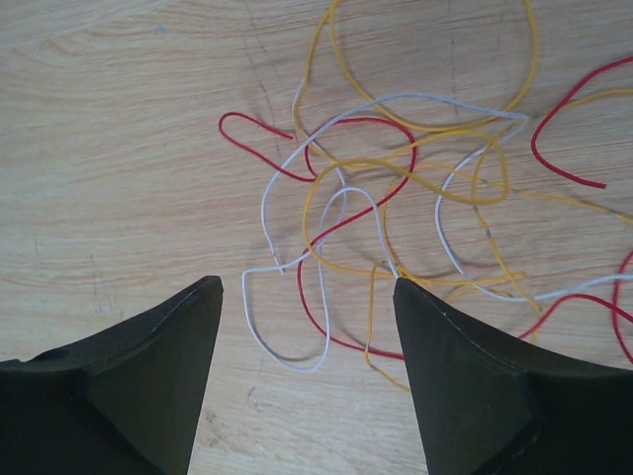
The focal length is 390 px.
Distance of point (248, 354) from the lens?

About 26.1 cm

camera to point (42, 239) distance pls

About 31.0 cm

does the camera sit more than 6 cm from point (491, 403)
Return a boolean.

True

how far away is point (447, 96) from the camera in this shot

About 19.5 cm

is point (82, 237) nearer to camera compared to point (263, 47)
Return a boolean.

False

